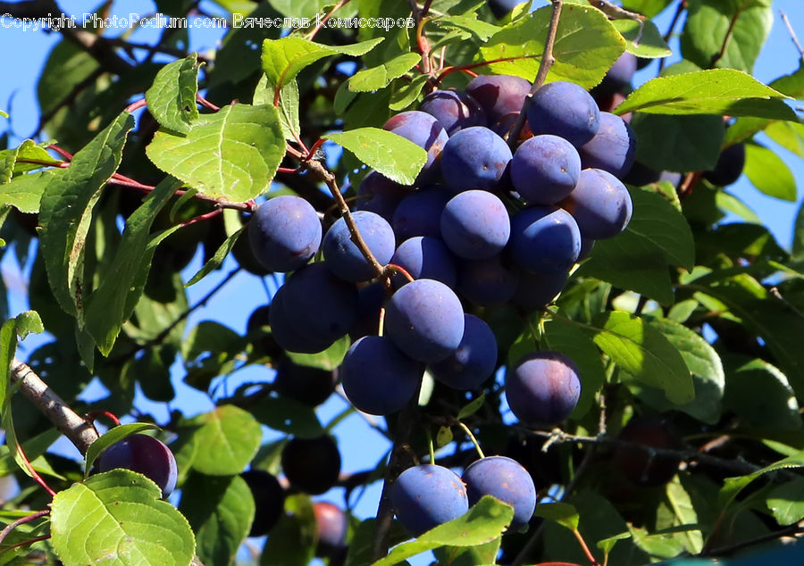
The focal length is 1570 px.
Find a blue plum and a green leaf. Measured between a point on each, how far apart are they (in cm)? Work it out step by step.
Blue plum: pixel (424, 320), depth: about 50.4 cm
Green leaf: pixel (77, 212), depth: about 52.0 cm
Gap across the image: about 12.0 cm
Depth gap = 52.0 - 50.4 = 1.6 cm
Straight-line distance = sqrt(gap across the image^2 + depth gap^2) = sqrt(12.0^2 + 1.6^2) = 12.1 cm
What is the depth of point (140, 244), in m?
0.533
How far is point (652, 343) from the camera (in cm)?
59.8
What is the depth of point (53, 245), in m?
0.527
